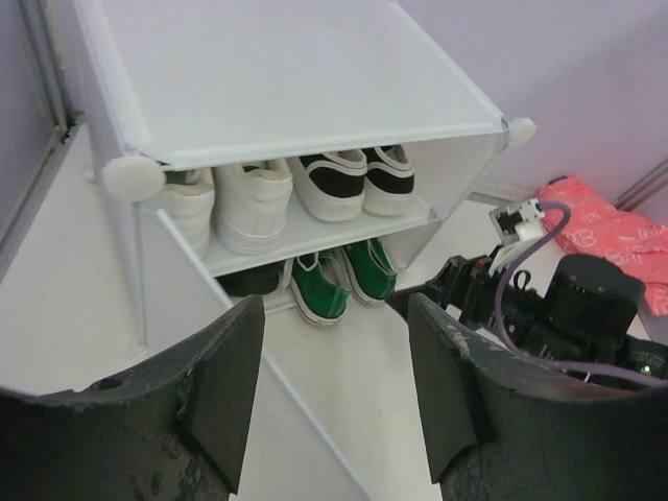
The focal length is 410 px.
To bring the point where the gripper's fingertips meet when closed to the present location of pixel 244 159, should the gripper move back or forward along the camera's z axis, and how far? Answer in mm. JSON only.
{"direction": "forward", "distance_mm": 154}

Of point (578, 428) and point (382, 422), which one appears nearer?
point (578, 428)

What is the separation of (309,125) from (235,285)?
0.282 m

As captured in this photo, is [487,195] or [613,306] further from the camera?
[487,195]

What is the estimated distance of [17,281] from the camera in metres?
0.504

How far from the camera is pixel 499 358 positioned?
87 millimetres

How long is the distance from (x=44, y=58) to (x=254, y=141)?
496 millimetres

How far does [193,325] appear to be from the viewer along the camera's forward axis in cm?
30.5

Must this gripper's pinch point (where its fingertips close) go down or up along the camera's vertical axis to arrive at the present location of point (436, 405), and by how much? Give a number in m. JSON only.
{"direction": "down", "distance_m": 0.021}

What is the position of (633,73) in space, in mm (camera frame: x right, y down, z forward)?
(513, -309, 705)

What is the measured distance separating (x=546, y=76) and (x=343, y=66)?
0.468m

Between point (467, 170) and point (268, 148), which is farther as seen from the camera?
point (467, 170)

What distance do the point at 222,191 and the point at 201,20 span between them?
164mm

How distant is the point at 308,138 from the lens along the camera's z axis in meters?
0.335

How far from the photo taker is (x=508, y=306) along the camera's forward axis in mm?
410

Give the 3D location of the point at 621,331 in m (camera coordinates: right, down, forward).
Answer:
(0.243, 0.070, 0.347)

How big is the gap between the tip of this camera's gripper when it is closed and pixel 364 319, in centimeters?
49.1

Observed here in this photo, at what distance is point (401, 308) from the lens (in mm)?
476

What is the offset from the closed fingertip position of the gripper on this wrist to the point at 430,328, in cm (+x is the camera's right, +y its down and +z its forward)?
(2.7, 0.2, -3.9)

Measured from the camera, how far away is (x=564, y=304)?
0.355 m

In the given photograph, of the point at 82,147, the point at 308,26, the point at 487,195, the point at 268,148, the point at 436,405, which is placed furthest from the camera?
the point at 487,195

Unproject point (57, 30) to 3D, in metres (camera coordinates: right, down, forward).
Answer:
(-0.406, -0.315, 0.580)

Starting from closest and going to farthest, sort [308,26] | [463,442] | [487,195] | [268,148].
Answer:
[463,442] < [268,148] < [308,26] < [487,195]

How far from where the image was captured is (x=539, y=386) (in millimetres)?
68

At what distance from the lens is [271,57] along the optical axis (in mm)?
387

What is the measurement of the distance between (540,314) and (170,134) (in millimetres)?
362

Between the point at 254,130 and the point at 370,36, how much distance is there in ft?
0.814
